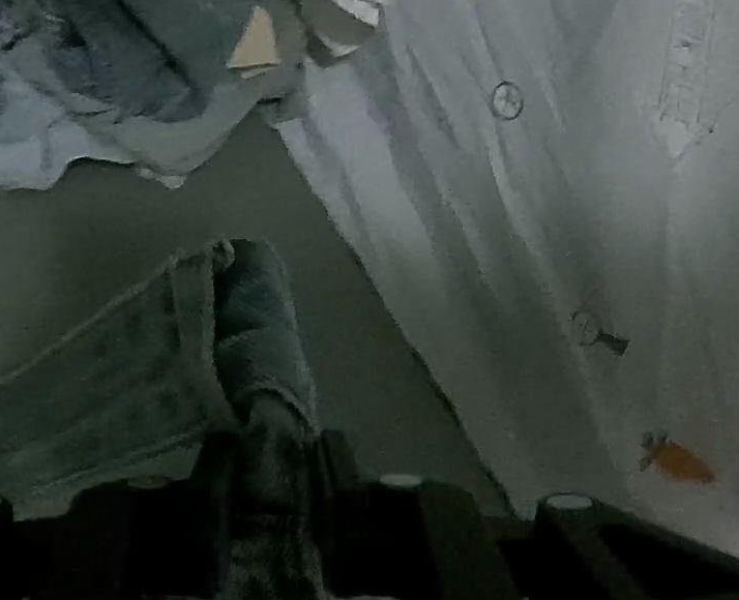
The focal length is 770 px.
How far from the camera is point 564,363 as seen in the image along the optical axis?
2.048 ft

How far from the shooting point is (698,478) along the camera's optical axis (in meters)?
0.592

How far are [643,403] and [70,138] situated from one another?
473mm

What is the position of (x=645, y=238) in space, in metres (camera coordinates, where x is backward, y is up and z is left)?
(-0.577, 0.045, -0.217)

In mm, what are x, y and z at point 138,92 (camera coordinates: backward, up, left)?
(-432, 123, 136)

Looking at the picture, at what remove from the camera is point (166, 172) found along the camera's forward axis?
47.0cm

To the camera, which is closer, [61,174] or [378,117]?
[61,174]

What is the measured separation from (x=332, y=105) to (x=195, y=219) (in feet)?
0.730

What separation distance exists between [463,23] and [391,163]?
0.139 meters

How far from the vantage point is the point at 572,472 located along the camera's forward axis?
25.06 inches

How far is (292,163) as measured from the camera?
26.22 inches

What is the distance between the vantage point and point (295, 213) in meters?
0.626

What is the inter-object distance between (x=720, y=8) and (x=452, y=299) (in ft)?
1.082

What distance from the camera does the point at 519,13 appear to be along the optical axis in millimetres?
581

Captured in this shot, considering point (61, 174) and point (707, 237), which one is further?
point (707, 237)

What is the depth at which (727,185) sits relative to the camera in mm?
546

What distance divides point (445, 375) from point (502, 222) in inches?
5.43

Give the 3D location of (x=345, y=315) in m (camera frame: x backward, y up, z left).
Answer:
(-0.604, -0.012, 0.019)

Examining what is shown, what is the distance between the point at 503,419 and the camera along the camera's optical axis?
2.152 feet

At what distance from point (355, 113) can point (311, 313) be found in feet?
0.688
